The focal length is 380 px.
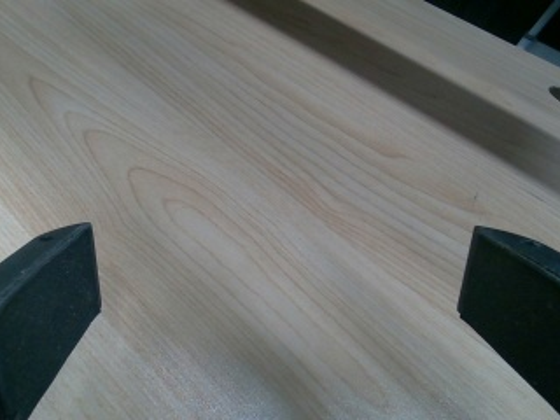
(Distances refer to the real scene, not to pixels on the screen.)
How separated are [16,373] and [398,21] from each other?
0.67 metres

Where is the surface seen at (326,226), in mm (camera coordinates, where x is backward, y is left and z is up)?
(-259, -30, -11)

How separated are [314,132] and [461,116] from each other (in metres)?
0.20

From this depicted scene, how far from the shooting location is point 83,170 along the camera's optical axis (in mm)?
228

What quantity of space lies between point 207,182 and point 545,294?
204mm

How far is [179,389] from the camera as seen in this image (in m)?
0.16

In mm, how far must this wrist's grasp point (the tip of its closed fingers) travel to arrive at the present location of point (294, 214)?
146

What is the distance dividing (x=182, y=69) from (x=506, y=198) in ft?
1.01

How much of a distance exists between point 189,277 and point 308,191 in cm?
11.3

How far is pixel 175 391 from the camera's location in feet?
0.54

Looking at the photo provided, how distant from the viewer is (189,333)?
0.598 feet

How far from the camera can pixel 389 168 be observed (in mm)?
326

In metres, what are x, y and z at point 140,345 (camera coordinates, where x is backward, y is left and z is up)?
(-0.171, 0.065, -0.063)

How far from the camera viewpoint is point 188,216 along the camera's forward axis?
0.753 feet

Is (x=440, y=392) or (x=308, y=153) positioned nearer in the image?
(x=440, y=392)

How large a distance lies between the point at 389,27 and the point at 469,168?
313 millimetres

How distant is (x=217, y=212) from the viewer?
23.8 centimetres

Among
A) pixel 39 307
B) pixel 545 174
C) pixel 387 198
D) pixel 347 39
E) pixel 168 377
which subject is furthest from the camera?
pixel 347 39

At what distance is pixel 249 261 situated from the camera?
22.1 cm

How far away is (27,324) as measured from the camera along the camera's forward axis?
6.2 centimetres

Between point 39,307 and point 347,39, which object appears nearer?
point 39,307

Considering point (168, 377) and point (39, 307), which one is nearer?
point (39, 307)

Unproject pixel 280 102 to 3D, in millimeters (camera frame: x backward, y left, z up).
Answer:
(-348, 0, 98)

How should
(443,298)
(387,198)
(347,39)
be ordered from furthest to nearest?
(347,39)
(387,198)
(443,298)

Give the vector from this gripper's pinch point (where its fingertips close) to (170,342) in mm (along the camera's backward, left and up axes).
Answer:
(-64, 50, -56)

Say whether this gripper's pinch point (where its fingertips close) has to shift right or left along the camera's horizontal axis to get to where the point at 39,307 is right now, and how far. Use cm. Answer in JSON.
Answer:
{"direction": "left", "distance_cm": 4.2}

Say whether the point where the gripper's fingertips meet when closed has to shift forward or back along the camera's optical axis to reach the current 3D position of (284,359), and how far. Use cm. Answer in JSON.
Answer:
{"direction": "forward", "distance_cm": 7.6}
